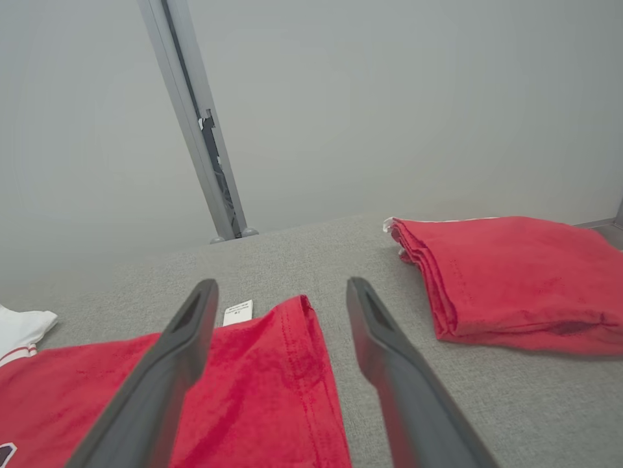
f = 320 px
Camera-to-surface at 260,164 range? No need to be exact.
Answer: 669 millimeters
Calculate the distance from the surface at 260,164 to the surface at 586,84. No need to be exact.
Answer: 657 millimeters
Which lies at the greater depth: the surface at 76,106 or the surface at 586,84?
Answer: the surface at 586,84
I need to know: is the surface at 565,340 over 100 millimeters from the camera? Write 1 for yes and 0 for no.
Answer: 1
